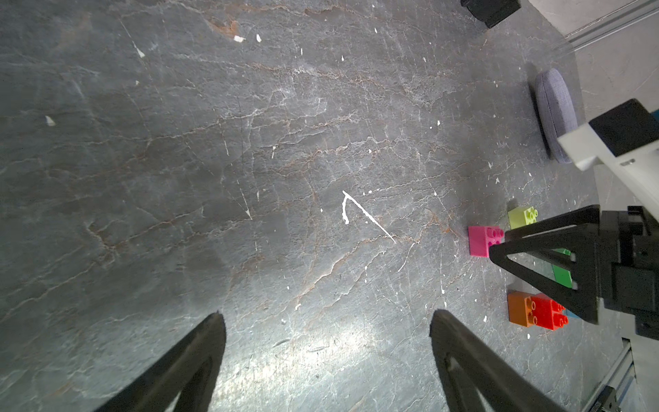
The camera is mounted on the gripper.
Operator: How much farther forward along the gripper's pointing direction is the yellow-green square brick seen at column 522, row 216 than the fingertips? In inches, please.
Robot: 7.9
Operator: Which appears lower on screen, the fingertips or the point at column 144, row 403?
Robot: the point at column 144, row 403
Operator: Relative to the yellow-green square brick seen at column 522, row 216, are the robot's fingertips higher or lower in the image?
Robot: lower
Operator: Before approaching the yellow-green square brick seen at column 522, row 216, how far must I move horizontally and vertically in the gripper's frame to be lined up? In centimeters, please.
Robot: right: 26.0, down: 7.3
